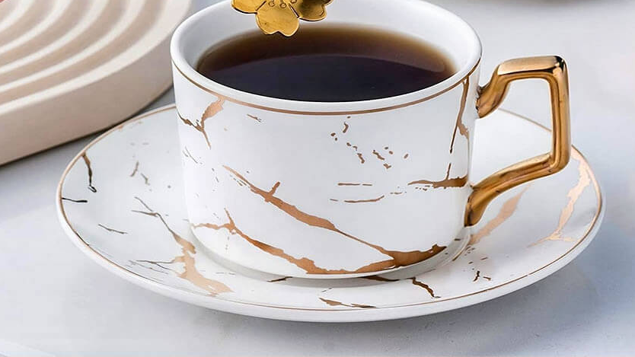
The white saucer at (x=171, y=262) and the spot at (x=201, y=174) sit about 24mm from each other.
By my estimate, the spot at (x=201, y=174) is 458mm from the camera.
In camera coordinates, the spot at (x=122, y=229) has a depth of 472mm.
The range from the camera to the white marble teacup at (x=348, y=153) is 440mm.
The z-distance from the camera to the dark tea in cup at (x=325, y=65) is 470mm.
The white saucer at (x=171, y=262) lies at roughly 462mm from the camera.
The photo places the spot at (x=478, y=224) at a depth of 481mm.
